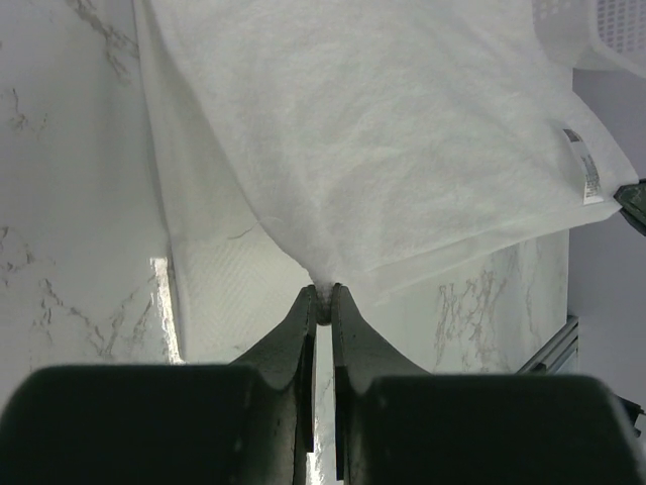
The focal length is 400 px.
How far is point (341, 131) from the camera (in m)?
0.28
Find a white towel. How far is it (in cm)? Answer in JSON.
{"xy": [396, 151], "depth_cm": 29.4}
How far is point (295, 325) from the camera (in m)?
0.10
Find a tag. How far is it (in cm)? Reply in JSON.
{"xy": [593, 196], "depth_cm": 34.8}
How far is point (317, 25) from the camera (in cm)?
28.6
